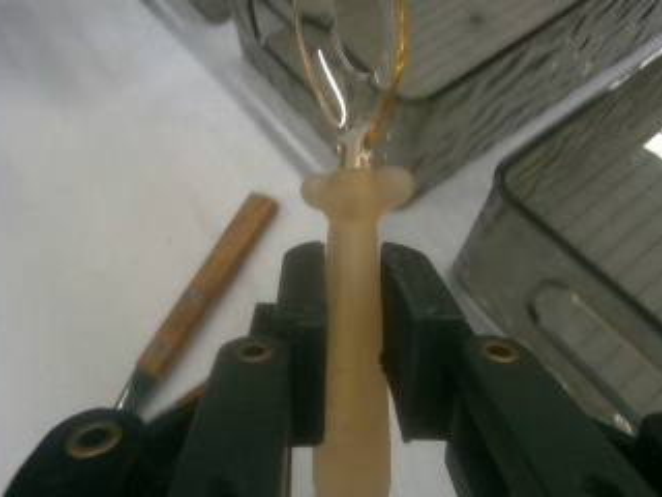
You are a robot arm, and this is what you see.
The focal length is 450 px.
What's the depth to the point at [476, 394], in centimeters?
The camera is 6.2 cm from the point at [476, 394].
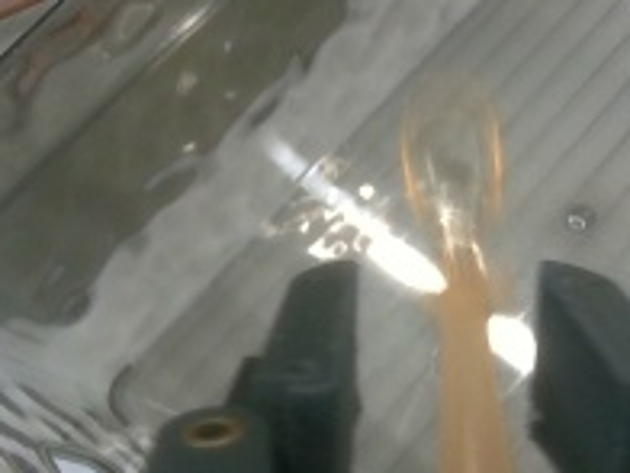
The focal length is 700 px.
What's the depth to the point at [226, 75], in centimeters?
The camera is 17.5 cm from the point at [226, 75].
